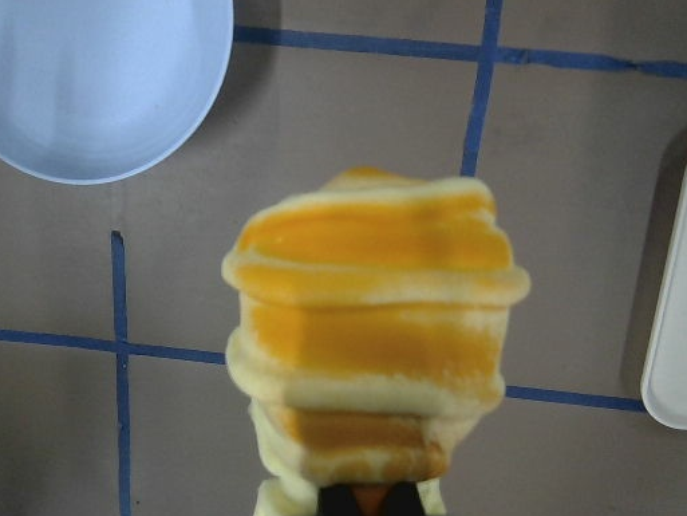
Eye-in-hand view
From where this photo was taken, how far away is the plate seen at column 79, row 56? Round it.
41 cm

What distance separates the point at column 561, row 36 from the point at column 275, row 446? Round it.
34 cm

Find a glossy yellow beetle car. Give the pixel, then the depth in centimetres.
No glossy yellow beetle car in view

